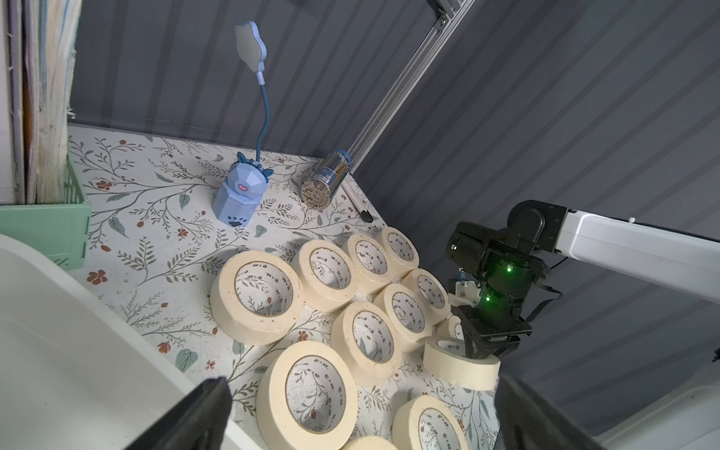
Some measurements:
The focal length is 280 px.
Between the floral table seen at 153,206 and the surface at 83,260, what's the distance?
Around 11.6 cm, point to point.
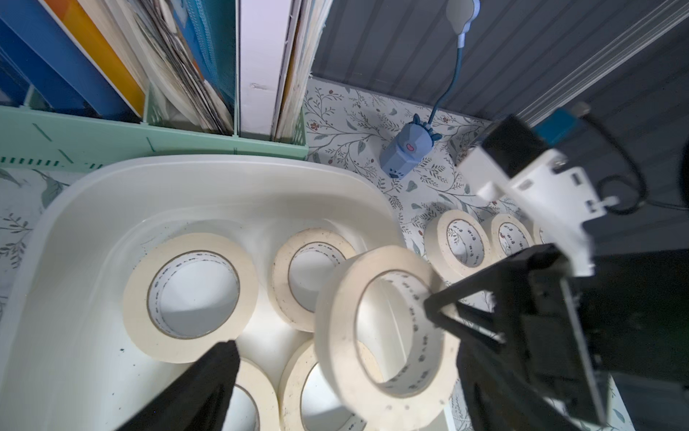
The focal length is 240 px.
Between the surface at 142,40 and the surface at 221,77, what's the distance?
Around 8.8 cm, point to point.
